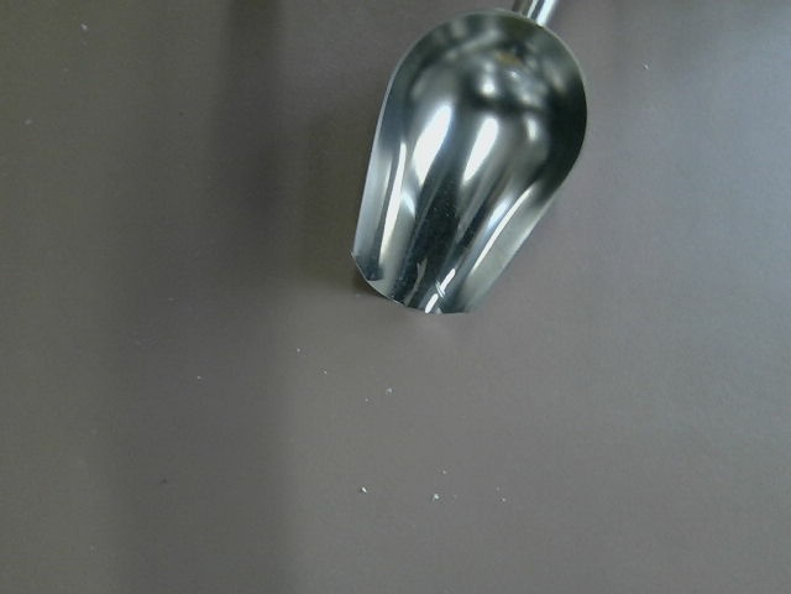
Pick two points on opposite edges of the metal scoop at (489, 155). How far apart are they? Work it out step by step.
Physical size ≈ 9.3 cm
Opposite edges: (379, 123), (562, 177)
Size in the image = sqrt((562 - 379)^2 + (177 - 123)^2) = 191 px
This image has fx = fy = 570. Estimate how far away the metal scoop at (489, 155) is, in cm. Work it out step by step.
Depth = focal length * physical size / size in the image = 570 * 9.3 / 191 = 27.8 cm
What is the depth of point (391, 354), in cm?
31.0
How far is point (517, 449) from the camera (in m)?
0.315
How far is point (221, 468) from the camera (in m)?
0.305
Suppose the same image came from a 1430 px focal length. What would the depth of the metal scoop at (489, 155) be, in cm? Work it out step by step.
Depth = focal length * physical size / size in the image = 1430 * 9.3 / 191 = 69.6 cm
